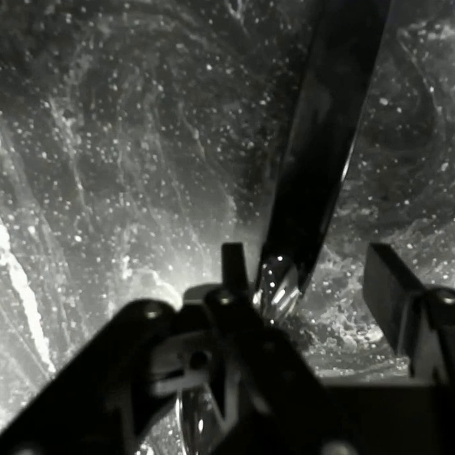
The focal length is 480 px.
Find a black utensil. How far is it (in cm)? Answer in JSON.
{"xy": [325, 123], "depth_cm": 15.6}
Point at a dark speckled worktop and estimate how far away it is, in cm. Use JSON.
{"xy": [134, 149], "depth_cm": 17.5}
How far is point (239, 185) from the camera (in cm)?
17.6
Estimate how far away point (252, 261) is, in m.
0.19
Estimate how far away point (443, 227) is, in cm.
17.3
